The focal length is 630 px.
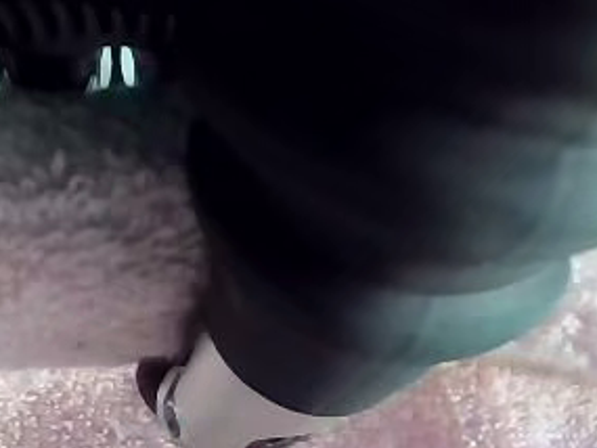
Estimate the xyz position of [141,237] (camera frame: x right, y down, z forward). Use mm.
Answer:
(-26, 2, 104)

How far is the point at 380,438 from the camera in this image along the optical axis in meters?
0.123

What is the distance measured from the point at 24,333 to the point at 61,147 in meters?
0.034

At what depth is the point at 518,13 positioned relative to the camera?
2.01 inches

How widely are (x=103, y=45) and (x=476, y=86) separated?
0.049 meters

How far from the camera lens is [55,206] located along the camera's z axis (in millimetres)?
100

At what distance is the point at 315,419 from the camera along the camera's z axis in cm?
8.7

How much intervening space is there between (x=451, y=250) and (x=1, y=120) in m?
0.067

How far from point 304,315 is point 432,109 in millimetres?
26

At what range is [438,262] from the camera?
0.217ft

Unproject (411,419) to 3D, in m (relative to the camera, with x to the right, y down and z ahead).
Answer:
(0.022, 0.038, 0.123)

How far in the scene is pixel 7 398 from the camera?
0.117 metres

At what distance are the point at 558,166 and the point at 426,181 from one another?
0.037 feet

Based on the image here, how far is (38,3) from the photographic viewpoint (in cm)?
7.5

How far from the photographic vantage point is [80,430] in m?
0.116

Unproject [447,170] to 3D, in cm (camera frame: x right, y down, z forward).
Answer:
(1.3, -0.4, 6.0)

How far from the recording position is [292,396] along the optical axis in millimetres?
83
